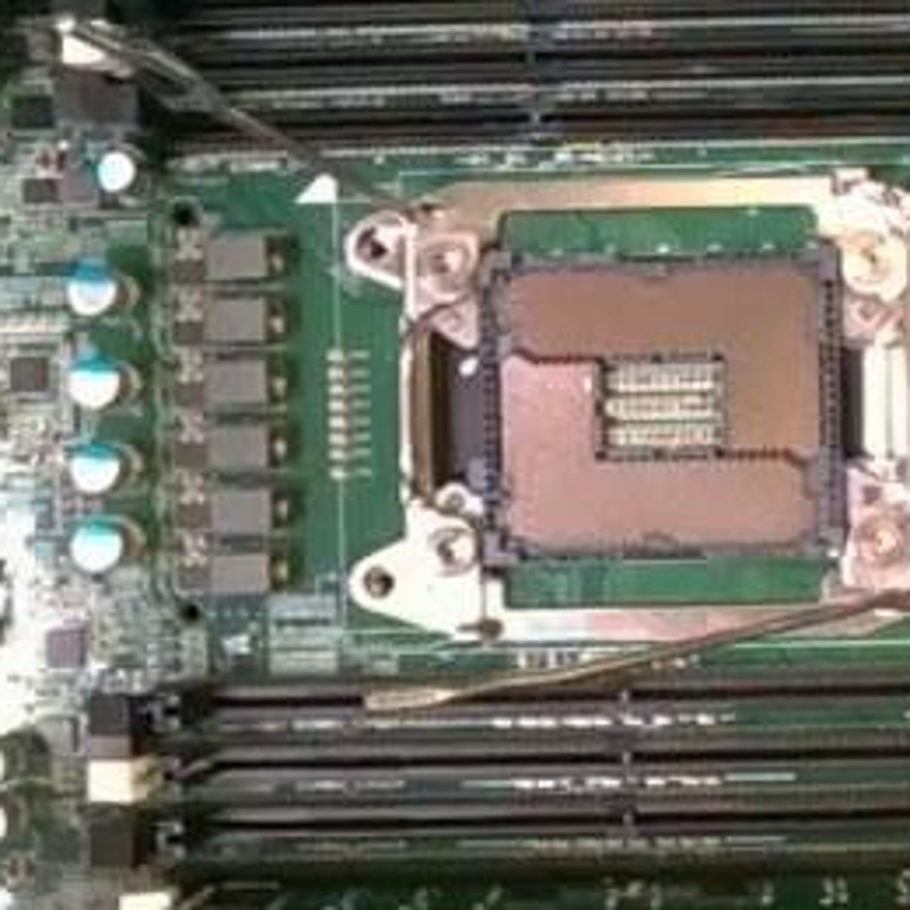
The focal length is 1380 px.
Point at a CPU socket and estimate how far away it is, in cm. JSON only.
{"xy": [624, 404], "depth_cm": 23.0}
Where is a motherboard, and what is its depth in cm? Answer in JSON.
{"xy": [484, 509], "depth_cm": 22.9}
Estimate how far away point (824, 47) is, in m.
0.227
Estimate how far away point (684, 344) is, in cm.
22.9
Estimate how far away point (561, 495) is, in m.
0.229
